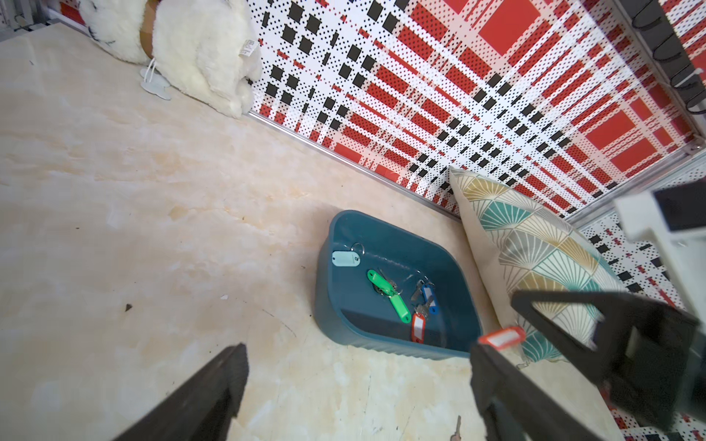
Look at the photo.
The approach depth from the fingertips to the green-tagged key at x=378, y=280 is about 23.6 cm.
The left/right displacement of the dark teal storage box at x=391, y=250 relative to the tool tip is 5.7 cm to the right.
The forward distance from the fingertips along the gripper's axis to the dark teal storage box is 28.1 cm.
